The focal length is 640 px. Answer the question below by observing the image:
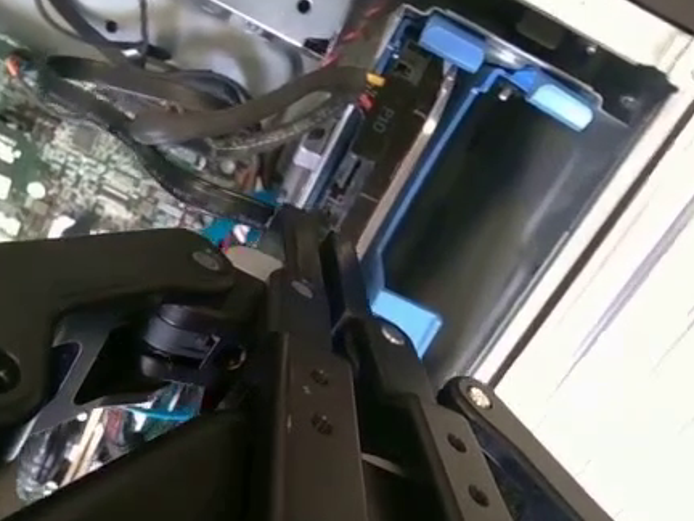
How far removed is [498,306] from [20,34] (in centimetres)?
26.8

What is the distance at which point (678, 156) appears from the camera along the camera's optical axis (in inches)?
12.94

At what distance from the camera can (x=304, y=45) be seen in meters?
0.223

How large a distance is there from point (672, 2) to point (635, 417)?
0.289m

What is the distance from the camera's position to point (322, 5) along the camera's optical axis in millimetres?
218

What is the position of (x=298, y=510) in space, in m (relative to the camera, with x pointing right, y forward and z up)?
(-0.005, 0.068, -0.027)

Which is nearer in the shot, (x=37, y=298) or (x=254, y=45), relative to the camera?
(x=37, y=298)

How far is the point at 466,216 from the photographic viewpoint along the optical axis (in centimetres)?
27.4

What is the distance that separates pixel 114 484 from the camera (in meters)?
0.068

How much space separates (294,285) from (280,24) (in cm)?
13.1

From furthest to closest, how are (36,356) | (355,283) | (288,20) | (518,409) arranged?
(518,409), (288,20), (355,283), (36,356)

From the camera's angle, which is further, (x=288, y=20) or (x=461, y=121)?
(x=461, y=121)

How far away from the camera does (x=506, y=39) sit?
0.557ft

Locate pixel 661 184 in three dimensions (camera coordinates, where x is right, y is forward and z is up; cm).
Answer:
(15.7, 33.4, 3.8)

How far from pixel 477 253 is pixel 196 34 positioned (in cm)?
17.5

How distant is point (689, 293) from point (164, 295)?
0.331m

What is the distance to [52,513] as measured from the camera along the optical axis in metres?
0.061

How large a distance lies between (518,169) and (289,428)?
0.187 metres

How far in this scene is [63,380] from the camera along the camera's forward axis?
0.293ft

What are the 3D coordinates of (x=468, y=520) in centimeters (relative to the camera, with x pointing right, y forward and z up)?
(1.5, 7.9, -3.2)

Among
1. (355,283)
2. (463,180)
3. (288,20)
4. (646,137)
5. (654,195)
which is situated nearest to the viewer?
(355,283)

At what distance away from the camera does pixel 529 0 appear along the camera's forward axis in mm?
152

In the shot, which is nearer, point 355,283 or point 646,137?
point 355,283
